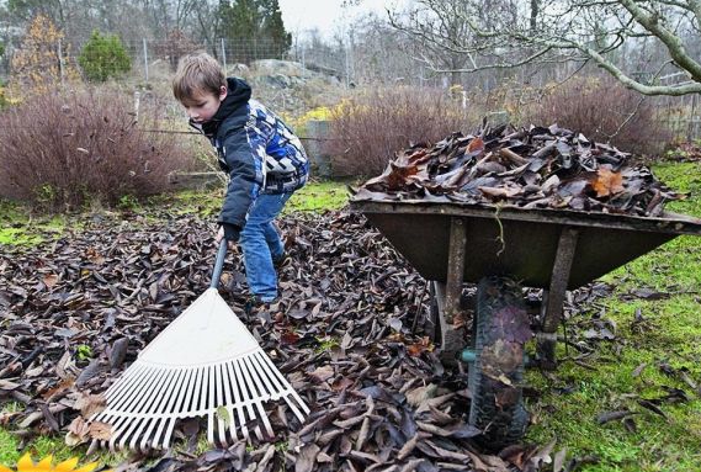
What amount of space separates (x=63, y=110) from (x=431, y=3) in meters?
5.19

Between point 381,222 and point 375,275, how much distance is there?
196 cm

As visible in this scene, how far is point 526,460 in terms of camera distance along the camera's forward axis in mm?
1919

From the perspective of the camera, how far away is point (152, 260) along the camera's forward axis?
437 cm

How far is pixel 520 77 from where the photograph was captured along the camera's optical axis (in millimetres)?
14121

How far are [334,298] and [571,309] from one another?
1.64m

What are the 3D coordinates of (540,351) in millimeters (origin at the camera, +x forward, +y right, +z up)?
(2273, 852, -519)

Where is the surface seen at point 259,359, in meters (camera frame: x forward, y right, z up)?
(2.44, -0.43, -0.59)

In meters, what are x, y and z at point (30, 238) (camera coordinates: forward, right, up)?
(6.01, -3.69, -0.03)

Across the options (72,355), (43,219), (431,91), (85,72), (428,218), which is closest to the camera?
(428,218)

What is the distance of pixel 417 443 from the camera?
6.46 ft

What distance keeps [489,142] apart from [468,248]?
2.45ft

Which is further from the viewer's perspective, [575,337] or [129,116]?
[129,116]

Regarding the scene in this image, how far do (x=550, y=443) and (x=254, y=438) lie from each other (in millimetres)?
1203

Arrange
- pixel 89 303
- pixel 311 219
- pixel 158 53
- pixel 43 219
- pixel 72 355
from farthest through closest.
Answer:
pixel 158 53 → pixel 43 219 → pixel 311 219 → pixel 89 303 → pixel 72 355

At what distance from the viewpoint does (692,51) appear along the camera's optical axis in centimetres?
1785

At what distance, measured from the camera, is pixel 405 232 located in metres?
2.14

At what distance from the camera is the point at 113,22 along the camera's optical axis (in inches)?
1010

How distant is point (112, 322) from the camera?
3173 mm

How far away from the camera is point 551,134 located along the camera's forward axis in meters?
2.64

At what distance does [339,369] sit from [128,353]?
118 centimetres

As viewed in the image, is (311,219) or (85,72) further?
(85,72)

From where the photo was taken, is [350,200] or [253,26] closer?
[350,200]
